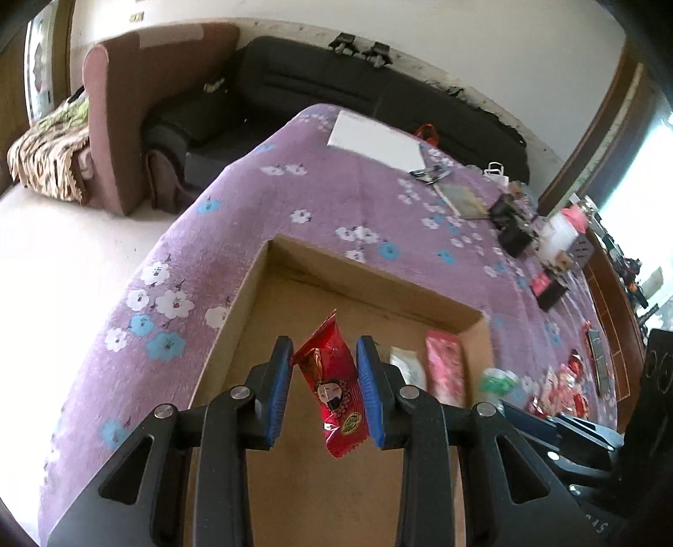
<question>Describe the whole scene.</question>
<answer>A gripper holds a shiny red packet above an open cardboard box that has a few other small packets in it. The box sits on a table covered with a purple flowered cloth, with various small items spread around. A black sofa stands against the wall in the background.</answer>
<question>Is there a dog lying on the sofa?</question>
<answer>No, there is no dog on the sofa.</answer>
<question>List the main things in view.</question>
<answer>Gripper, red packet, cardboard box, pink packet, flowered tablecloth, black sofa</answer>
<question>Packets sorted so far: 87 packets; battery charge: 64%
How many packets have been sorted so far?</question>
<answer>So far, 87 packets have been sorted.</answer>
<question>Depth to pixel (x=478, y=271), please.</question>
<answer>roughly 299 millimetres</answer>
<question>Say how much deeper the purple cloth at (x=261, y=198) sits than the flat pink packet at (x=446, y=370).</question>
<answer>roughly 65 millimetres</answer>
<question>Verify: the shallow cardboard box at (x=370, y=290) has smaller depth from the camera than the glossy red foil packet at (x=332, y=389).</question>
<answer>no</answer>
